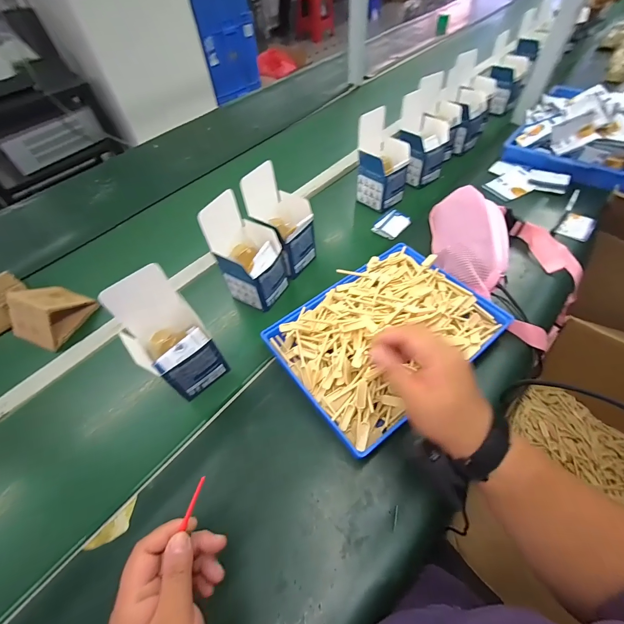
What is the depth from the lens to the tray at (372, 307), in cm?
48.2
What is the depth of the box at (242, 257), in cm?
53.9
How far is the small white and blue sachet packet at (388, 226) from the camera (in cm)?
69.1
